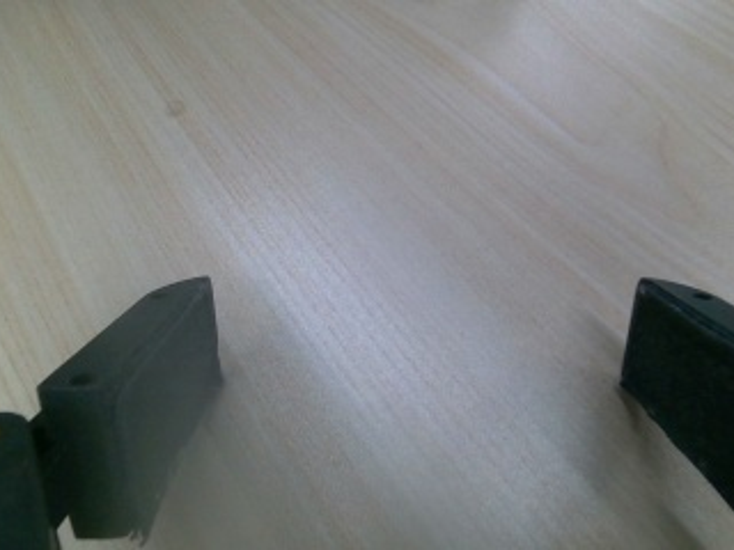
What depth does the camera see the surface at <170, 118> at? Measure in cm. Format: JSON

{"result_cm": 14}

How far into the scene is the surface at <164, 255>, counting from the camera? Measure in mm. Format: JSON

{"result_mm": 117}

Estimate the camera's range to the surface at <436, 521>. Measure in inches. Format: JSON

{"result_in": 4}

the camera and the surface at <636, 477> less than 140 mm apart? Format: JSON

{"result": true}

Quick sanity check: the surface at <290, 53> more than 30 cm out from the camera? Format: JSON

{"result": false}

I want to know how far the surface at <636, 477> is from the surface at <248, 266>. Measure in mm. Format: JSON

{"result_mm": 90}

